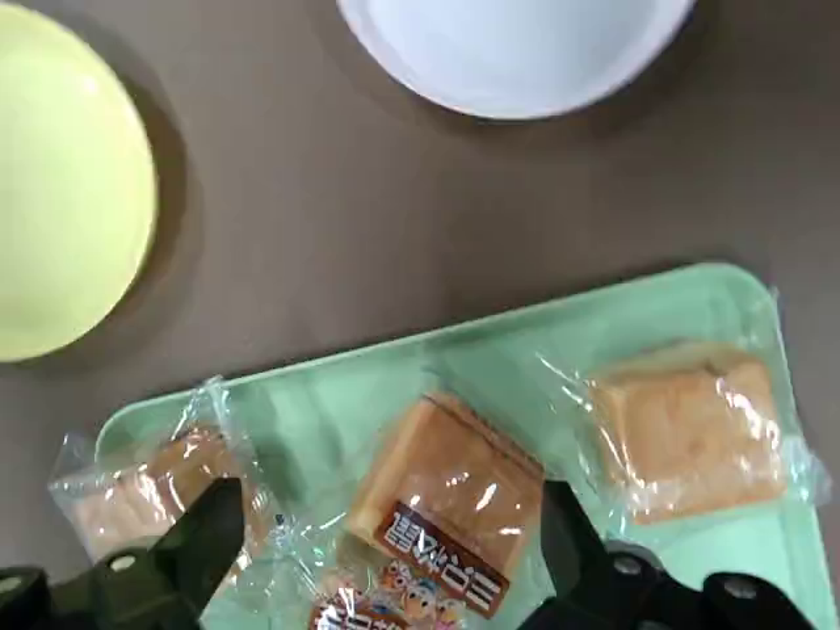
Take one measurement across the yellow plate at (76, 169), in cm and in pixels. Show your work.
Actual span ≈ 15.3 cm
Edges: (78, 38), (78, 337)
Span in the image = 337 - 38 = 299 px
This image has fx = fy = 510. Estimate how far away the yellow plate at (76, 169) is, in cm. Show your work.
Distance from the camera = focal length * actual span / span in the image = 510 * 15.3 / 299 = 26.1 cm
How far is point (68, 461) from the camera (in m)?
0.30
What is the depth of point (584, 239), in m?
0.27
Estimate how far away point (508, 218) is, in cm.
26.9
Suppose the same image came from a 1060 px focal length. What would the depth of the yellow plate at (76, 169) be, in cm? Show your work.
Distance from the camera = focal length * actual span / span in the image = 1060 * 15.3 / 299 = 54.2 cm
